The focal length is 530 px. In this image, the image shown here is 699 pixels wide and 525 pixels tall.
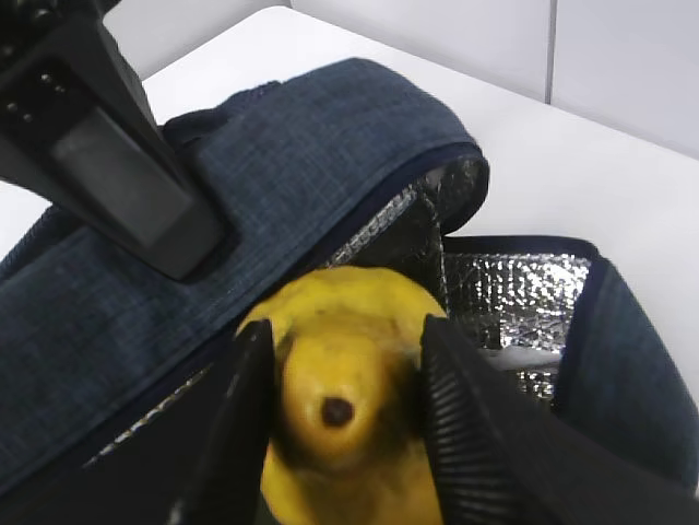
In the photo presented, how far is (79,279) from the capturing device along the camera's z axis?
15.1 cm

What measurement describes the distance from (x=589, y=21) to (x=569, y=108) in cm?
7.7

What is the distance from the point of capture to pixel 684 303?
0.309 metres

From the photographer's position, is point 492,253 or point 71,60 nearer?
point 71,60

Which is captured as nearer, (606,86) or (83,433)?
(83,433)

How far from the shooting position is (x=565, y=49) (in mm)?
428

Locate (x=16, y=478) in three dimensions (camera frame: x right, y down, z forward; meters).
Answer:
(-0.086, 0.061, 0.138)

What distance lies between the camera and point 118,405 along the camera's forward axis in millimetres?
142

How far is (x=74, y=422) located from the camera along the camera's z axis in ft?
0.463

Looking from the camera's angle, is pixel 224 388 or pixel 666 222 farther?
pixel 666 222

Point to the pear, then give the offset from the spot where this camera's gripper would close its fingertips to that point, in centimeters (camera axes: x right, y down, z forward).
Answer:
[340,416], offset (-0.1, 0.8, -1.8)

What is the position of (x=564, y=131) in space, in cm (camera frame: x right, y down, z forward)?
(16.9, -8.8, 43.0)

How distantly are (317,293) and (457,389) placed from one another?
0.047 m

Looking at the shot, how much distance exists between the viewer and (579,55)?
0.419m

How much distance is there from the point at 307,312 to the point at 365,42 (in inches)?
21.52

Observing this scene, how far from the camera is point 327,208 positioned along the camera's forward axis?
147mm

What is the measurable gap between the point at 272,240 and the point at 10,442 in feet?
0.280

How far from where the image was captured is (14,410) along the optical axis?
142 millimetres
